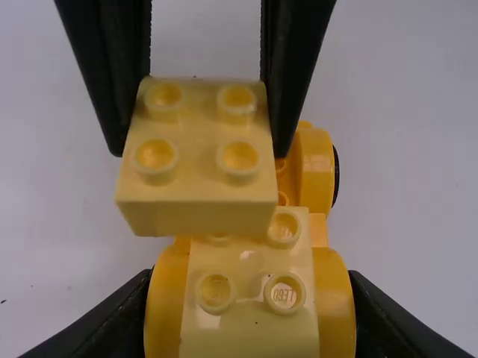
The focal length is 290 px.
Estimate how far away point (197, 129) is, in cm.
6.6
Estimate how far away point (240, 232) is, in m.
0.068
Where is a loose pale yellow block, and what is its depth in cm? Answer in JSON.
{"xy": [199, 194], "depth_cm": 5.9}
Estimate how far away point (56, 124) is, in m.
0.144
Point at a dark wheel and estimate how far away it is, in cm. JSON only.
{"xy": [336, 178], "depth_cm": 10.3}
